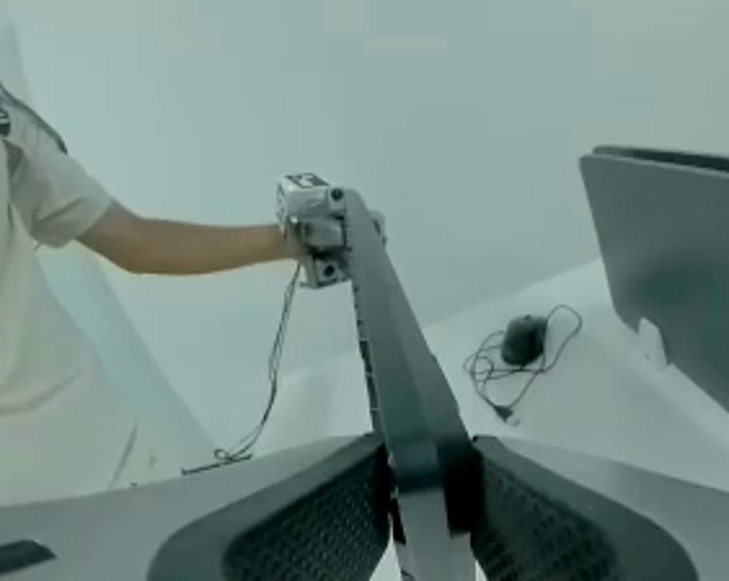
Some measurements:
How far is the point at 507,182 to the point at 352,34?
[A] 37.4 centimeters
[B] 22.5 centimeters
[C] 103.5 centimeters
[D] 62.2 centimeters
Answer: [A] 37.4 centimeters
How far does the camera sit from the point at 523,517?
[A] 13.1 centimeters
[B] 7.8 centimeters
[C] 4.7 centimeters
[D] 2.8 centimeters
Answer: [B] 7.8 centimeters
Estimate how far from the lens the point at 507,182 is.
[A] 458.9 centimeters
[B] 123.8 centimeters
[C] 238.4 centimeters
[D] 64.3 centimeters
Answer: [D] 64.3 centimeters
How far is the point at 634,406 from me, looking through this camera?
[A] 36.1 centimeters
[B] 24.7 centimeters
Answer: [A] 36.1 centimeters
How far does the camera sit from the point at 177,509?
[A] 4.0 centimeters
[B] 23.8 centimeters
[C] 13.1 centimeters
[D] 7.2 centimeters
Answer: [D] 7.2 centimeters
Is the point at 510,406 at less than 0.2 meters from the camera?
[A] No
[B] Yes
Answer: [A] No
